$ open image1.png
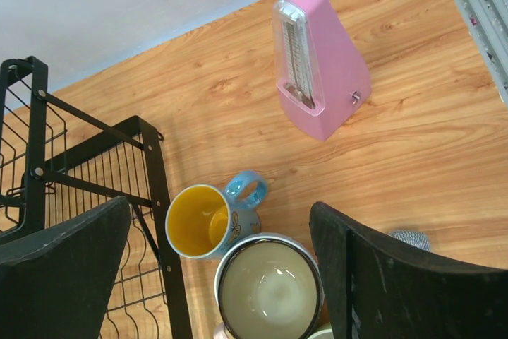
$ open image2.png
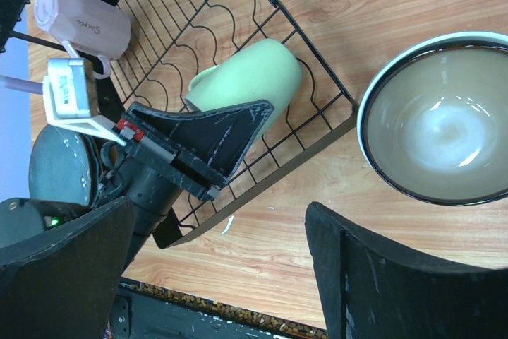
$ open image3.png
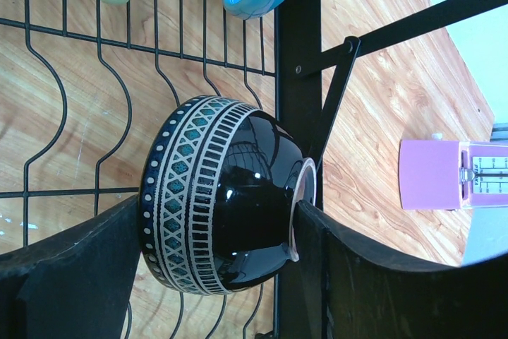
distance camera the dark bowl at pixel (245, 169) About 12.2 centimeters.
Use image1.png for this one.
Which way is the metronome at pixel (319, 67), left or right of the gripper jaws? Right.
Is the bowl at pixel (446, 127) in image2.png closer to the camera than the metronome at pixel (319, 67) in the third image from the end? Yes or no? Yes.
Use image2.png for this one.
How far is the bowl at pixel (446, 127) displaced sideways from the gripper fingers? Right: 18.1 centimeters.
